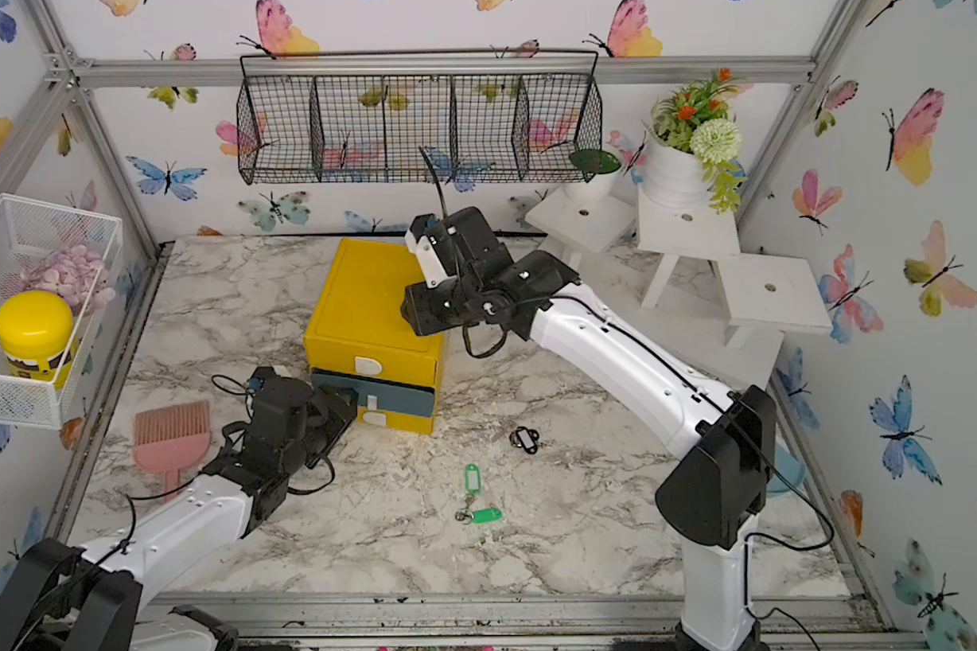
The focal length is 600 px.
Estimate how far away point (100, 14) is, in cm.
89.9
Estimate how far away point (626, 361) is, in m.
0.534
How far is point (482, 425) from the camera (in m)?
0.983
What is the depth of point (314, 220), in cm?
125.7
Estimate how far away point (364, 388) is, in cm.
87.2
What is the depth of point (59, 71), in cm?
92.5
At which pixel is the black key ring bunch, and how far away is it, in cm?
(525, 438), 96.3 cm
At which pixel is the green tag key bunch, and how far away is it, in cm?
(473, 474), 92.8 cm
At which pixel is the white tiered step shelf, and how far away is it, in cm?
(733, 311), 92.9 cm
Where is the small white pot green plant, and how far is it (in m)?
(594, 169), 1.041 m
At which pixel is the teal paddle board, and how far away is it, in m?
(790, 470), 0.932 m
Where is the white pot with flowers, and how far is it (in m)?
(694, 156), 0.864 m
